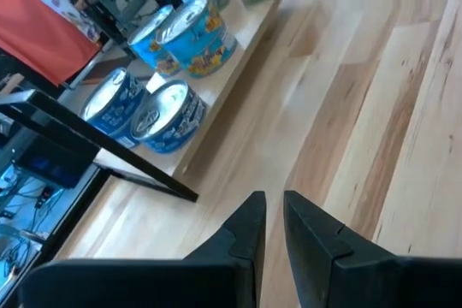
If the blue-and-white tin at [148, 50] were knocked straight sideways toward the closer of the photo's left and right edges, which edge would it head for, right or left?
Left

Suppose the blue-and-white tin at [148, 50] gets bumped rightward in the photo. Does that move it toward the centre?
Yes

